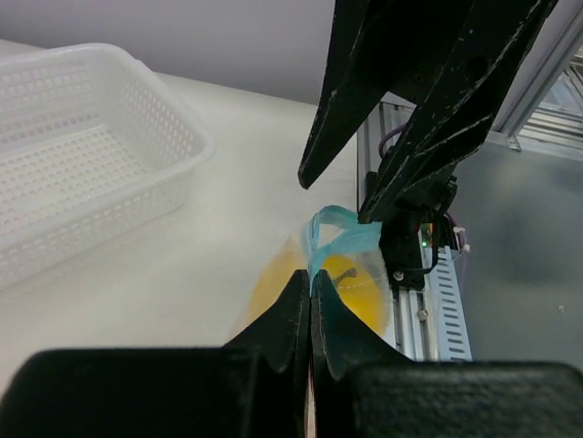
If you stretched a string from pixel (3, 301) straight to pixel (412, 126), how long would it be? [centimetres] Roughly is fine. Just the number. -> 42
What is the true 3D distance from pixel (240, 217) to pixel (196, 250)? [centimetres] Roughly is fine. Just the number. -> 7
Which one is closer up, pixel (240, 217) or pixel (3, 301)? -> pixel (3, 301)
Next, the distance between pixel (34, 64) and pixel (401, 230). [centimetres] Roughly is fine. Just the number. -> 49
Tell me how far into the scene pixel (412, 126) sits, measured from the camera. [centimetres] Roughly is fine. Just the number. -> 17
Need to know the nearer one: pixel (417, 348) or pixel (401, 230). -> pixel (417, 348)
